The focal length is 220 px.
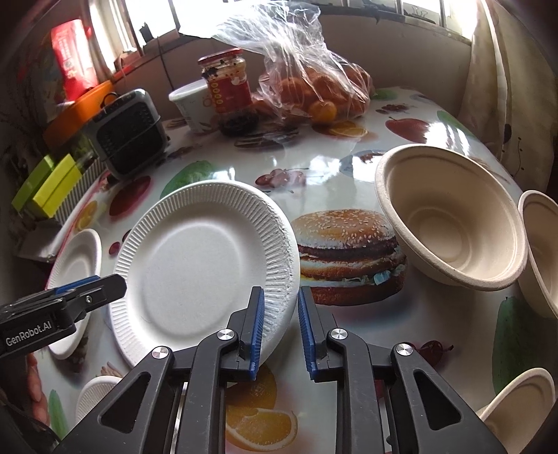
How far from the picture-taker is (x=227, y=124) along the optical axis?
287 mm

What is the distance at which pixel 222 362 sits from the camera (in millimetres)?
66

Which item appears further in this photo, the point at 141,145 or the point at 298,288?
the point at 141,145

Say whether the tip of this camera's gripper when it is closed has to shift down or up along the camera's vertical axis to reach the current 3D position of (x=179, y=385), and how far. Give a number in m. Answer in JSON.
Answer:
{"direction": "down", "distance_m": 0.019}

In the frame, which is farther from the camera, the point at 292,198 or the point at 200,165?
the point at 200,165

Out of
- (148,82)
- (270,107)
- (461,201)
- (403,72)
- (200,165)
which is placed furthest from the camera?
(148,82)

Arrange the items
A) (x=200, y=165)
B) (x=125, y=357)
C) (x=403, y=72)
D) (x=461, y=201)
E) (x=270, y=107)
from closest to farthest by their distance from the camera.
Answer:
(x=125, y=357)
(x=461, y=201)
(x=200, y=165)
(x=270, y=107)
(x=403, y=72)

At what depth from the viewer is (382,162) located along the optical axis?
13.2 cm

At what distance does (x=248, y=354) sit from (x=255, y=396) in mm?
64

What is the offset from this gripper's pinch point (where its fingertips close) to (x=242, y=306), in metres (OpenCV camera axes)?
(-0.025, 0.008, 0.006)

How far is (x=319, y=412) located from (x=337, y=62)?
0.406 meters

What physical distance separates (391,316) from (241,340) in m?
0.099

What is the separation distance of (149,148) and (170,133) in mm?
125

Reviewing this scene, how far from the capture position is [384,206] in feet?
0.361

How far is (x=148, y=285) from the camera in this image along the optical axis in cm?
15.9

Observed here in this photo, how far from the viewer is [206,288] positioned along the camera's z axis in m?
0.149

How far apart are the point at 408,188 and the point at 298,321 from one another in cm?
13.3

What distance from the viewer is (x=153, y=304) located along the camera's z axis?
0.149 m

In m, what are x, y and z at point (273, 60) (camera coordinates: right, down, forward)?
(-0.007, -0.268, 0.245)

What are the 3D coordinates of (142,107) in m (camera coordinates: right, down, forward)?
(-0.208, -0.199, 0.235)

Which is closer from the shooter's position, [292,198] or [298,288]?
[298,288]

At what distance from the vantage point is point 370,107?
0.311 metres

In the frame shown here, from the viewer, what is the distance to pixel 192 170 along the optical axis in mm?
260

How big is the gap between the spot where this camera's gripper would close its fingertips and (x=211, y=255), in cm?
6.7

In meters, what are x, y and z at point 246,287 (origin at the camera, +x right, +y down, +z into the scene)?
(-0.022, 0.033, 0.142)

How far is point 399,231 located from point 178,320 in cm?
15.6

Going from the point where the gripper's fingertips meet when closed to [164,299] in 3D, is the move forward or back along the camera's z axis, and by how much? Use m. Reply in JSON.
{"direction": "forward", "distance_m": 0.021}
